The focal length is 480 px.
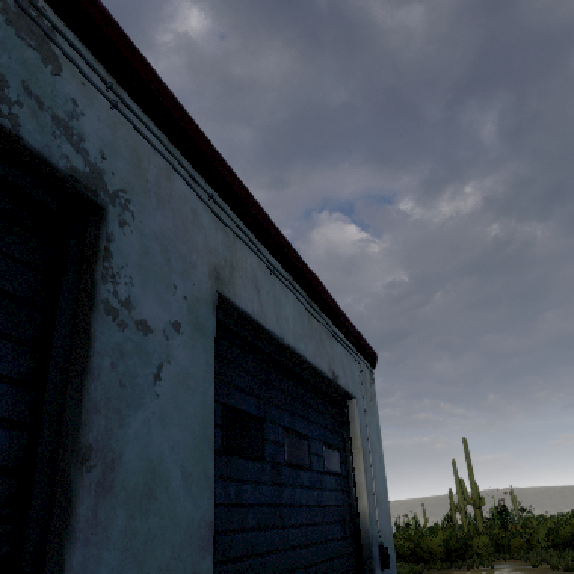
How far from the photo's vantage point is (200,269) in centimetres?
316

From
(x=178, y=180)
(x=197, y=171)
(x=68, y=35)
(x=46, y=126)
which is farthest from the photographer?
(x=197, y=171)

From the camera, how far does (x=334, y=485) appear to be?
5225 millimetres

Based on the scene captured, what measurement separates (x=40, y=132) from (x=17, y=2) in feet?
1.80

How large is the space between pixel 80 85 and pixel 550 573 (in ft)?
67.1

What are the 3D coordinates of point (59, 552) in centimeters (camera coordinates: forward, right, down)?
(180, -83, 98)

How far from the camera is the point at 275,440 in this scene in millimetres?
4047

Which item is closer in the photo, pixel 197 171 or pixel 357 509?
pixel 197 171

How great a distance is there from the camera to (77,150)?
236 cm

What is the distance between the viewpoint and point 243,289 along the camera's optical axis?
147 inches

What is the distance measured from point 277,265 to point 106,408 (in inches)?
103

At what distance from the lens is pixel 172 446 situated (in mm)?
2473

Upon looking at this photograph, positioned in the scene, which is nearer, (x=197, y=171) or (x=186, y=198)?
(x=186, y=198)

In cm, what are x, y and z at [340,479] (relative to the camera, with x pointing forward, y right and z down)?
(547, 63, 226)

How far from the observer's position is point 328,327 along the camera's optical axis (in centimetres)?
577

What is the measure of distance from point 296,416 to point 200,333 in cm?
201

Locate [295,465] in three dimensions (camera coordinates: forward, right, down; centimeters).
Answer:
(432, 8, 164)

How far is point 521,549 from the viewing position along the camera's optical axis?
24.2m

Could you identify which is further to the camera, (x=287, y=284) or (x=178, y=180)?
(x=287, y=284)

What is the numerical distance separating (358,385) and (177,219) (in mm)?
4304

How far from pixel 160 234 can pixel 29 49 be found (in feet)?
3.29

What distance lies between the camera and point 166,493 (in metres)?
2.34

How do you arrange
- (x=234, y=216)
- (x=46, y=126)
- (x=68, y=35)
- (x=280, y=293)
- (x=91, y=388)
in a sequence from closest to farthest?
(x=91, y=388)
(x=46, y=126)
(x=68, y=35)
(x=234, y=216)
(x=280, y=293)
